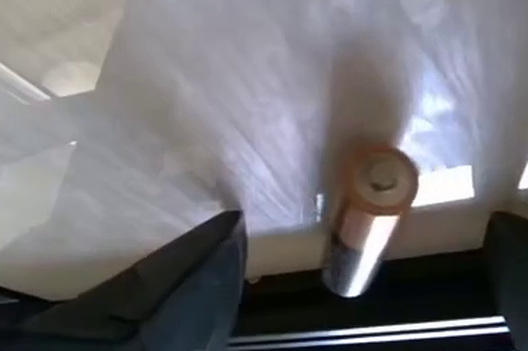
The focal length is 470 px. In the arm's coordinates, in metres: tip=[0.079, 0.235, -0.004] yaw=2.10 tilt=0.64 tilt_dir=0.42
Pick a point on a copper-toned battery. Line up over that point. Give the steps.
Copper-toned battery: pixel (356, 246)
Going straight down, the gripper lands at: (372, 226)
Gap right in the picture ≈ -0.003 m
Gap up in the picture ≈ 0.007 m (measured parallel to the ground, though from here the point appears below the landing spot)
Picture right, in the arm's axes = (cos(yaw), sin(yaw)) = (cos(2.10), sin(2.10)) = (-0.505, 0.863)
Picture up, in the arm's axes = (-sin(yaw), cos(yaw)) = (-0.863, -0.505)
Move = gap right · picture right + gap up · picture up = -0.003 · (-0.505, 0.863) + 0.007 · (-0.863, -0.505) = (-0.005, -0.006) m
Target = tip + move = (0.079, 0.235) + (-0.005, -0.006) = (0.074, 0.229) m
Distance to move = √((-0.005)² + (-0.006)²) = 0.008 m
Already lined up (within 0.02 m)? 0.008 < 0.02, so yes
